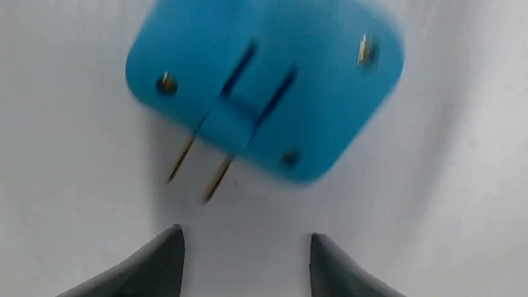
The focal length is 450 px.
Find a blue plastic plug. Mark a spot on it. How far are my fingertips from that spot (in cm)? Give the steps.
Where the fingertips would meet: pixel (246, 241), depth ≈ 14.9 cm
Blue plastic plug: pixel (255, 51), depth ≈ 11.7 cm
Forward = object depth - fingertip depth = 11.7 - 14.9 = -3.2 cm
Right of the fingertips ≈ 0.3 cm
Down from the fingertips ≈ -5.3 cm
Distance = √(forward² + right² + down²) = √((-3.2)² + 0.3² + (-5.3)²) = 6.2 cm
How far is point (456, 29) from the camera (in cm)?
13.3
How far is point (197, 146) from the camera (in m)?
0.146
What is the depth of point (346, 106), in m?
0.129
